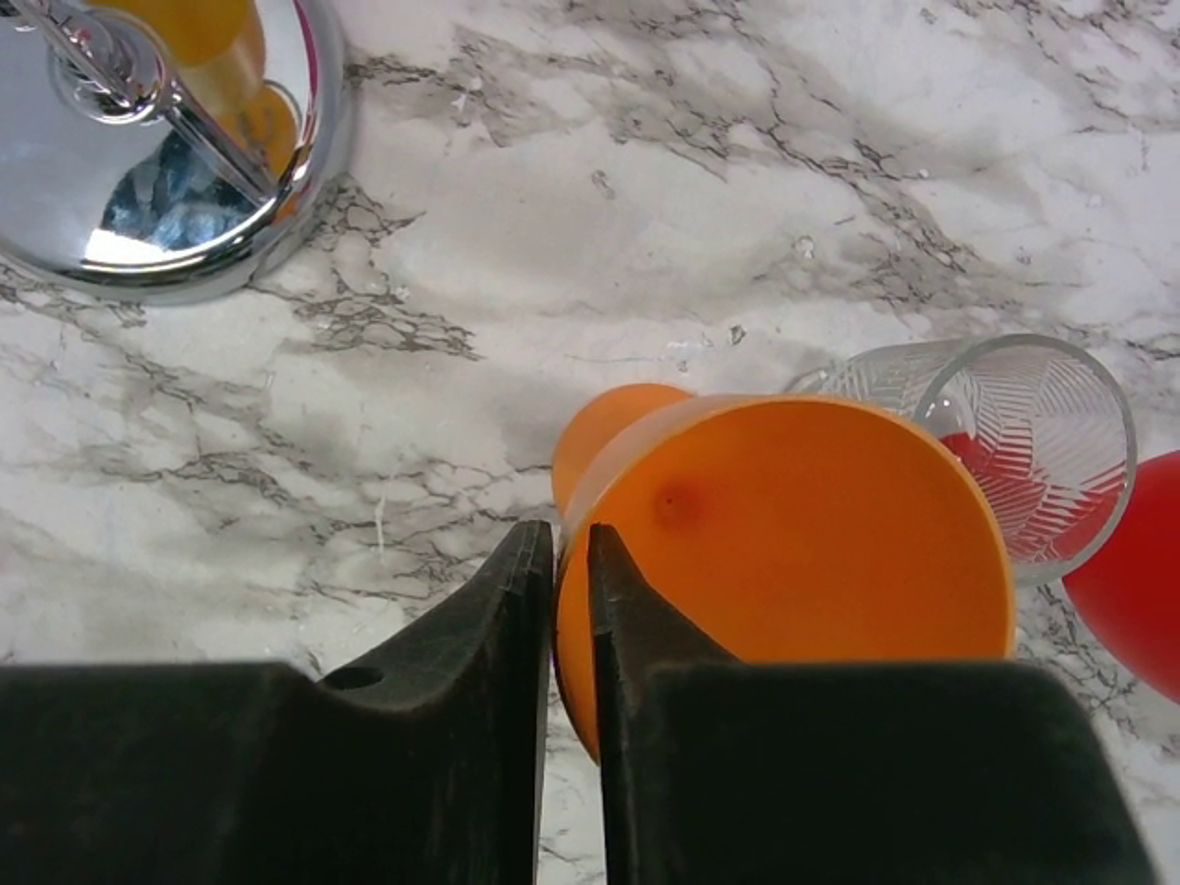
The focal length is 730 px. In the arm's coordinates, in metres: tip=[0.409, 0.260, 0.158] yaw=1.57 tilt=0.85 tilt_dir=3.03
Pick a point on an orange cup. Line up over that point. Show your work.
Orange cup: at (814, 530)
Going straight down, the gripper lands at: (539, 489)
Error right in the picture ≈ 0.062 m
Error up in the picture ≈ -0.003 m
Picture right, in the arm's axes = (cos(yaw), sin(yaw)) = (cos(1.57), sin(1.57)) = (0.001, 1.000)
Picture up, in the arm's axes = (-sin(yaw), cos(yaw)) = (-1.000, 0.001)
Move = error right · picture right + error up · picture up = 0.062 · (0.001, 1.000) + (-0.003) · (-1.000, 0.001) = (0.003, 0.062) m
Goal = tip + move = (0.409, 0.260) + (0.003, 0.062) = (0.412, 0.322) m
Length of the move = √(0.003² + 0.062²) = 0.062 m
Lined up to begin with (within 0.02 m)? 0.062 ≥ 0.02, so no
